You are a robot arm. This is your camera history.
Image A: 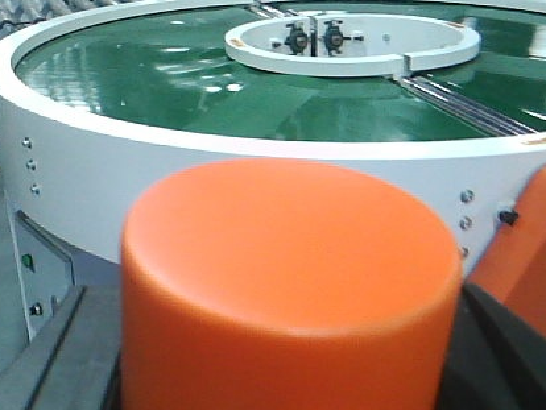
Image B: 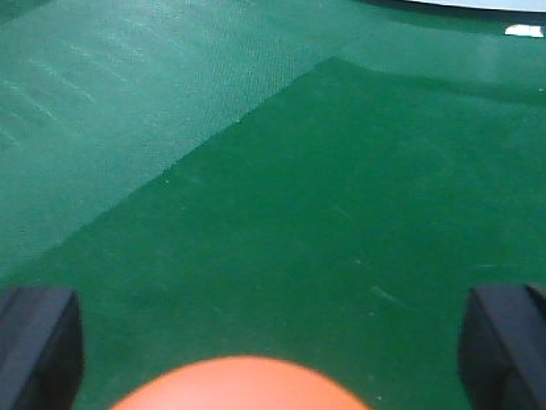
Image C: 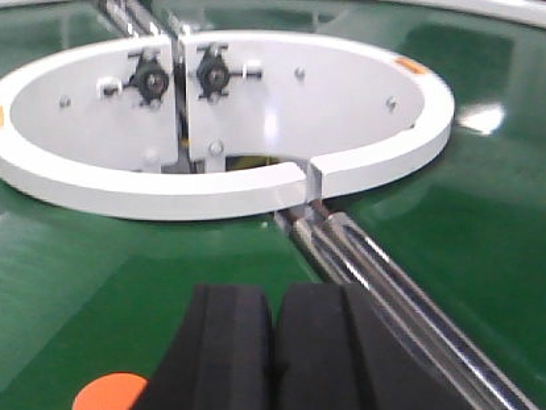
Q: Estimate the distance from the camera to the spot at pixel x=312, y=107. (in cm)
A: The spot at pixel x=312, y=107 sits about 113.1 centimeters away.
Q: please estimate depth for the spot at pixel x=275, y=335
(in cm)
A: 10.7 centimeters, roughly.
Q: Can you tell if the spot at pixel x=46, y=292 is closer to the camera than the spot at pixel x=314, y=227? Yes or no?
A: Yes.
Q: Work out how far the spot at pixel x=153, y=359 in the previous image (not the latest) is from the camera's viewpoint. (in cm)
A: About 19.1 centimeters.
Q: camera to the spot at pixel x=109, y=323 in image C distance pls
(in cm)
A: The spot at pixel x=109, y=323 in image C sits about 53.1 centimeters away.
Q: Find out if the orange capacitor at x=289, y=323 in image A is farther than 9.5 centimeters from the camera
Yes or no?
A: No.
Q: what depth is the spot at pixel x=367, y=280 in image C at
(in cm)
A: Depth: 58.7 centimeters.
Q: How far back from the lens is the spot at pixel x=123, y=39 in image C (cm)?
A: I'd estimate 122.8 centimeters.
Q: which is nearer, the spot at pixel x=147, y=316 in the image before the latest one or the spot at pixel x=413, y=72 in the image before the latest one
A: The spot at pixel x=147, y=316 in the image before the latest one is nearer.
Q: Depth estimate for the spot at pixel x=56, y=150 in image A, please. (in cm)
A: The camera is 102.8 centimeters from the spot at pixel x=56, y=150 in image A.
